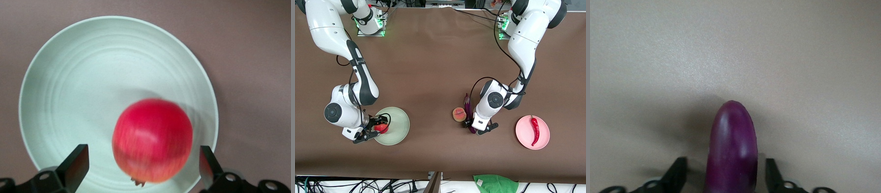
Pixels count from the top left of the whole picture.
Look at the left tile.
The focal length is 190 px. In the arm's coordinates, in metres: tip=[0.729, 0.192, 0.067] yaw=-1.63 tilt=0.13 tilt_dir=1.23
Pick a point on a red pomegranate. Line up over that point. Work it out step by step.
Red pomegranate: pixel (153, 139)
Going straight down, the gripper lands at: (145, 149)
Error right in the image ≈ 0.007 m
Error up in the image ≈ 0.010 m
Image right, in the arm's axes = (cos(yaw), sin(yaw)) = (cos(-1.63), sin(-1.63)) = (-0.059, -0.998)
Image up, in the arm's axes = (-sin(yaw), cos(yaw)) = (0.998, -0.059)
Move = error right * image right + error up * image up = 0.007 * (-0.059, -0.998) + 0.010 * (0.998, -0.059) = (0.010, -0.008) m
New position = tip + move = (0.729, 0.192) + (0.010, -0.008) = (0.739, 0.184) m
Distance to move = sqrt(0.010^2 + (-0.008)^2) = 0.013 m
Lined up already (within 0.02 m)? 0.013 < 0.02, so yes
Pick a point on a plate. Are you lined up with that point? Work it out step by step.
Plate: pixel (98, 80)
Going straight down, the gripper lands at: (145, 149)
Error right in the image ≈ -0.069 m
Error up in the image ≈ 0.056 m
Image right, in the arm's axes = (cos(yaw), sin(yaw)) = (cos(-1.63), sin(-1.63)) = (-0.059, -0.998)
Image up, in the arm's axes = (-sin(yaw), cos(yaw)) = (0.998, -0.059)
Move = error right * image right + error up * image up = -0.069 * (-0.059, -0.998) + 0.056 * (0.998, -0.059) = (0.060, 0.066) m
New position = tip + move = (0.729, 0.192) + (0.060, 0.066) = (0.789, 0.258) m
Distance to move = sqrt(0.060^2 + 0.066^2) = 0.089 m
Lined up (within 0.02 m)? 0.089 >= 0.02, so no
